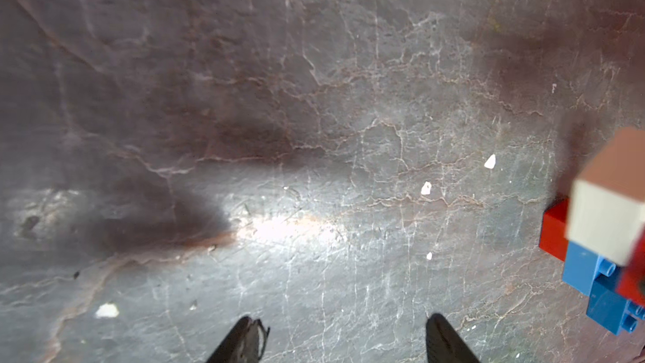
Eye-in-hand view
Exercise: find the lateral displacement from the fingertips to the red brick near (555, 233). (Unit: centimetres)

right by 15.8

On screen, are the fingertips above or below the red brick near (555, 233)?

below

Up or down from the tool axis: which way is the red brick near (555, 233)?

down

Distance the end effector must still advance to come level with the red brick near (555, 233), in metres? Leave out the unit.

0.113

